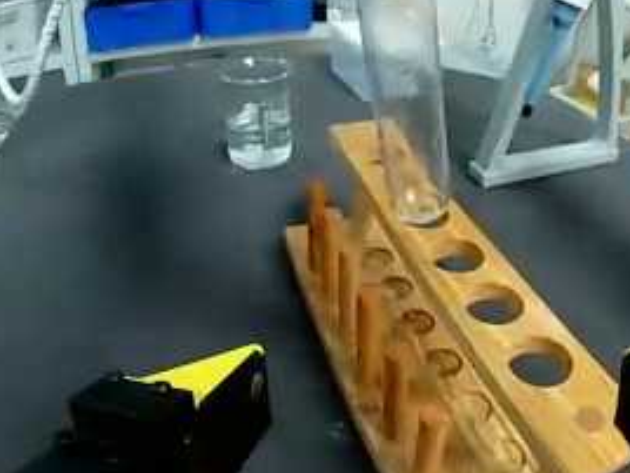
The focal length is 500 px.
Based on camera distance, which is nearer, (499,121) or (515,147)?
(499,121)

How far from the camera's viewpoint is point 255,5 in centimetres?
160.2

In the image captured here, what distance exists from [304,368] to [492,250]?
0.122m

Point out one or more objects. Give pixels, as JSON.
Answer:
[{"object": "beaker", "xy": [257, 116]}]

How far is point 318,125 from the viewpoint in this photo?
1.647 feet

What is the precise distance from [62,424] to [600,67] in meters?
0.489

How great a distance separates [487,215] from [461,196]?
0.032m

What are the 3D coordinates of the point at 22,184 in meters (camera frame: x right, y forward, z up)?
(-0.293, 0.426, 0.039)

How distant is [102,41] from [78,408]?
1797 mm

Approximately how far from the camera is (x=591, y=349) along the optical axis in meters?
0.246

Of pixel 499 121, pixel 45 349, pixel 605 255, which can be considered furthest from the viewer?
pixel 499 121

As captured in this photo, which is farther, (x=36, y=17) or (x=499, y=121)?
(x=36, y=17)

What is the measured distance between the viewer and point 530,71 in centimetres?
34.2

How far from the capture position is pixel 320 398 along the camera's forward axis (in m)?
0.244

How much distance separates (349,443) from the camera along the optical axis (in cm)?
22.1

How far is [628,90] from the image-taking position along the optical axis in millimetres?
1842

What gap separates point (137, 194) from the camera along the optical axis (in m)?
0.408

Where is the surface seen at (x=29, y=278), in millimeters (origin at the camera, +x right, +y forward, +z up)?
(-213, 321, -36)
